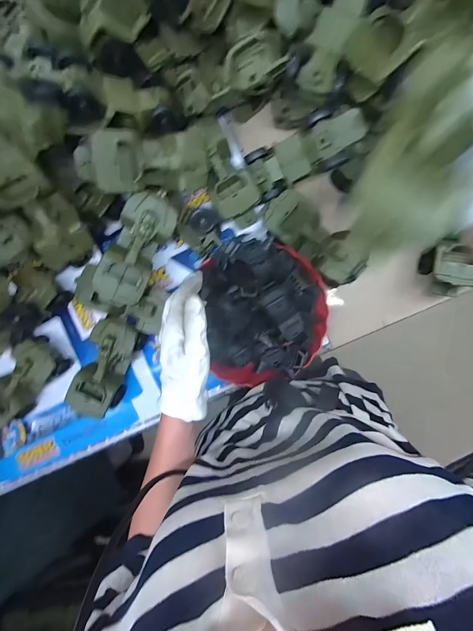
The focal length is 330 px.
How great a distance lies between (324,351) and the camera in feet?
1.955

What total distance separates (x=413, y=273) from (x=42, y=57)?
67.0cm

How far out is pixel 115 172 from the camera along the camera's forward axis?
46.1 centimetres

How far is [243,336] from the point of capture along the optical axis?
0.547 m

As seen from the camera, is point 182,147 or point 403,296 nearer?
point 182,147

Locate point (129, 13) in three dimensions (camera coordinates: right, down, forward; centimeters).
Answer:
(-14.2, -40.2, 43.8)

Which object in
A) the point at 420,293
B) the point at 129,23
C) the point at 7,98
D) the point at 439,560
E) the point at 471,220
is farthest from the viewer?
the point at 420,293

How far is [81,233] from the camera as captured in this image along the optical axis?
51.7 centimetres

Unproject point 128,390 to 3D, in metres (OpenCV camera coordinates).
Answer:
(-0.203, 0.142, 0.621)

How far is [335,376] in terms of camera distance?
1.614 ft

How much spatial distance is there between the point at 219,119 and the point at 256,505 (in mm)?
615

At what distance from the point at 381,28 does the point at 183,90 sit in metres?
0.291

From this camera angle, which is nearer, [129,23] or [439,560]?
[439,560]

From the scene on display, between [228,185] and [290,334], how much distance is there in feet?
0.915

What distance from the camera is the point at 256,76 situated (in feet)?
1.529

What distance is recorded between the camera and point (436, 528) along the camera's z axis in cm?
19.1

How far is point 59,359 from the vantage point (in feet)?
1.997

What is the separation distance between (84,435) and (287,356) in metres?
0.426

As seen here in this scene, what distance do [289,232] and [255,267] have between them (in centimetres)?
9.9

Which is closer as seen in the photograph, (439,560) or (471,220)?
(439,560)

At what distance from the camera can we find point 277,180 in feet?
1.784

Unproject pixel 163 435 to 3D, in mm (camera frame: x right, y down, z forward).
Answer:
(-85, 140, 383)

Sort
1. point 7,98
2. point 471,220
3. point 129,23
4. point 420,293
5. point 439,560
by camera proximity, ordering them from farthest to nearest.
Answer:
point 420,293 → point 129,23 → point 7,98 → point 471,220 → point 439,560
